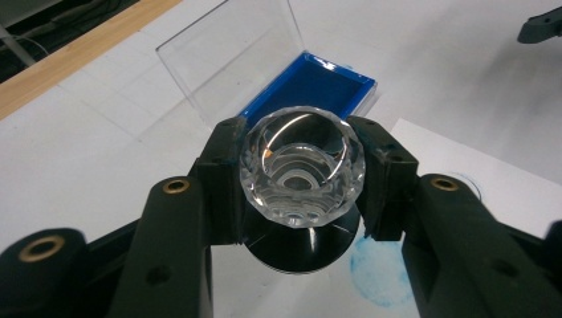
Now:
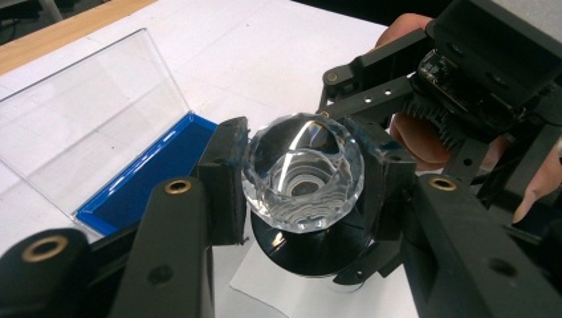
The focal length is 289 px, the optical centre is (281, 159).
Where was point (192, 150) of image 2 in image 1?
[309, 85]
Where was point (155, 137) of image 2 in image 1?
[275, 74]
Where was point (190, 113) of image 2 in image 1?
[305, 52]
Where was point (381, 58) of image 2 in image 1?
out of view
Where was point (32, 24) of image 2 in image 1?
out of view
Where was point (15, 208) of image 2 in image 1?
[173, 128]
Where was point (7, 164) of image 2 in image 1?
[180, 86]
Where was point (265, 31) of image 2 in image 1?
out of view
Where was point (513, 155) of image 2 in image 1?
out of view
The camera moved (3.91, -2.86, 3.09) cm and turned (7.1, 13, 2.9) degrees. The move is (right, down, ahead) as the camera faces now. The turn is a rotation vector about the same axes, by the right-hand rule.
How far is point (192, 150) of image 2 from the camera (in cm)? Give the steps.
In image 1: (309, 85)
Lens distortion: small
With the camera's turn undone = (309, 85) rotated by (-7.1, -13, -2.9) degrees = (240, 122)
Shift in x = 240 - 192 = 48 px
Pixels from centre = 240 - 281 = -41 px
Depth = (focal length * move right - pixels from centre * move ahead) / shift = (289 * 3.91 - (-41) * 3.09) / 48 = (1129.99 - (-126.69)) / 48 = 1256.68 / 48 = 26.2 cm
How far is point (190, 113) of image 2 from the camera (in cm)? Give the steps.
In image 1: (305, 52)
Lens distortion: small
With the camera's turn undone = (305, 52) rotated by (-7.1, -13, -2.9) degrees = (235, 91)
Shift in x = 235 - 190 = 45 px
Pixels from centre = 235 - 281 = -46 px
Depth = (focal length * move right - pixels from centre * move ahead) / shift = (289 * 3.91 - (-46) * 3.09) / 45 = (1129.99 - (-142.14)) / 45 = 1272.13 / 45 = 28.3 cm
